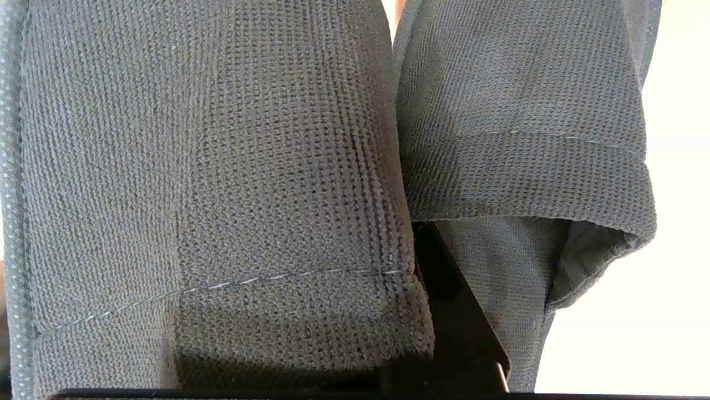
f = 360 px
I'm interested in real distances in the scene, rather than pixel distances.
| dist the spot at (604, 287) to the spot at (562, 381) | 15 centimeters |
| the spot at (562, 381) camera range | 47 centimeters |
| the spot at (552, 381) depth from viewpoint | 47 centimeters |
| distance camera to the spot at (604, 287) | 42 centimeters |
